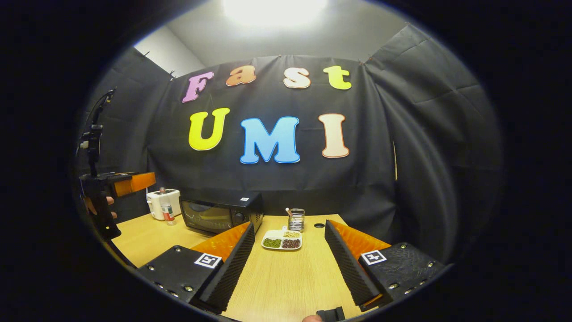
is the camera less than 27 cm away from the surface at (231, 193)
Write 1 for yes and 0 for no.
0
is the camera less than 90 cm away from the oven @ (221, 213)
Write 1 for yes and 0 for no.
1
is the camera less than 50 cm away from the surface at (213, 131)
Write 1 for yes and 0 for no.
0
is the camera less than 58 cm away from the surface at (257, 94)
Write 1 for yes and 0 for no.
0
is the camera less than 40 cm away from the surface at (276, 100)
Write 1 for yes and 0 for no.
0
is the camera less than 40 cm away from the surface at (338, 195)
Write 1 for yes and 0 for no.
0
